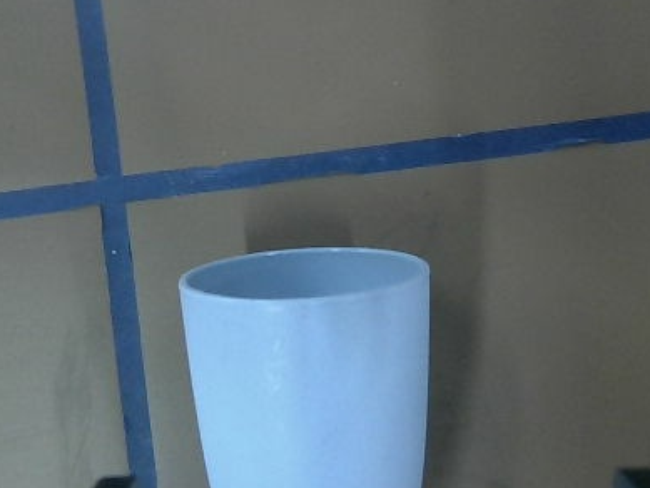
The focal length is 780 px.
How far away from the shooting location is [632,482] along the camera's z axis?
0.14 metres

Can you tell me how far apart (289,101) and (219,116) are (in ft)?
0.09

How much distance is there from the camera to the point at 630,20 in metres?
0.28

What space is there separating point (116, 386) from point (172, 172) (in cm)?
8.2

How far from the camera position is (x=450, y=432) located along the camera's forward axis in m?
0.29

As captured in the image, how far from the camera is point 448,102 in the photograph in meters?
0.28

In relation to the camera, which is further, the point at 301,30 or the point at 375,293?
the point at 301,30

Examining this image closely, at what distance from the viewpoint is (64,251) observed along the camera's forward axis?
287 millimetres

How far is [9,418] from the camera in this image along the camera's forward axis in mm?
291

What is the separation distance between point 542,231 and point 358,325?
10.1cm

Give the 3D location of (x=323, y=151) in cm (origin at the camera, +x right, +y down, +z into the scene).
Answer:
(-0.1, -3.4, 28.2)

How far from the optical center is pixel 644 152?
280mm

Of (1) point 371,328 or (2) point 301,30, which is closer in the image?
(1) point 371,328

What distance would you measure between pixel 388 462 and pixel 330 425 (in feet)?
0.08

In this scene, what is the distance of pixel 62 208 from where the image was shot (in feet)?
0.94

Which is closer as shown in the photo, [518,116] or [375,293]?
[375,293]

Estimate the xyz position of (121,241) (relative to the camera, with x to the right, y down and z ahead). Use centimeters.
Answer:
(-7.5, -0.1, 28.6)

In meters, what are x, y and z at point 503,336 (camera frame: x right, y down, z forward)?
(0.065, 0.034, 0.285)

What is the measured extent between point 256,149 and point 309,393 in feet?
0.34

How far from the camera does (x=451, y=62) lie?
27.9 centimetres

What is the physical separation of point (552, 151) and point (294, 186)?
9.4 centimetres
